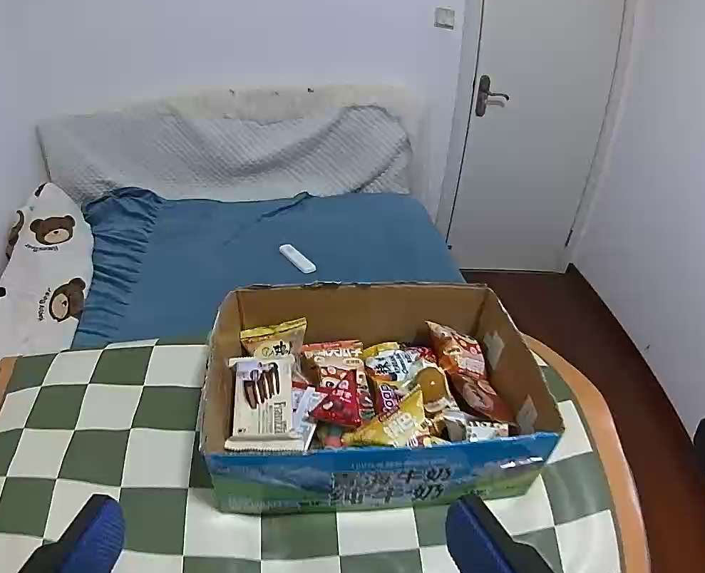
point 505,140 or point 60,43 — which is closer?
point 60,43

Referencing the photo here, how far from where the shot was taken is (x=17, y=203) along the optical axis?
3.839ft

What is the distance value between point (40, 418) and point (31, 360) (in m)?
0.128

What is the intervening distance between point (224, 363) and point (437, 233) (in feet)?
4.324

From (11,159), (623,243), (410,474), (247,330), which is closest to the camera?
(410,474)

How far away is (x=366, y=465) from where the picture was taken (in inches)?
12.96

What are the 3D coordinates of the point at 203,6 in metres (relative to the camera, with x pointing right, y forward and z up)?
(-0.476, 1.321, 1.061)

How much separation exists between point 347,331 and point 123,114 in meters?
1.377

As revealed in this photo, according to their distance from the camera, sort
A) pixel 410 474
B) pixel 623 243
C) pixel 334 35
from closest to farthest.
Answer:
pixel 410 474 < pixel 334 35 < pixel 623 243

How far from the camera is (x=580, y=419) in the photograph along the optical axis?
17.66 inches

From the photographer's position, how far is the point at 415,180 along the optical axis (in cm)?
193.4

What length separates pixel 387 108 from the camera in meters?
1.669

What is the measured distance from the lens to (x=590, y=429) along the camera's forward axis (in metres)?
0.437

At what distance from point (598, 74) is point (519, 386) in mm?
1978

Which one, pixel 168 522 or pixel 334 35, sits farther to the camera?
pixel 334 35

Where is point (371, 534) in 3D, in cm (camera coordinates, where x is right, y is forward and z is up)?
(2.4, 36.4, -22.6)

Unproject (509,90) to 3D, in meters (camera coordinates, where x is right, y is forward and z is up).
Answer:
(0.710, 1.729, 0.883)

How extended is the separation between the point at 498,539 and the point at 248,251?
1371 millimetres

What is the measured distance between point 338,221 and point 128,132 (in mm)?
858

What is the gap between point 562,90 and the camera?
1738 mm

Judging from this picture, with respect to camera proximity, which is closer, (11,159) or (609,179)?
(11,159)

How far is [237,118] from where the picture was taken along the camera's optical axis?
1550mm

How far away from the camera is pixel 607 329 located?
6.561 ft
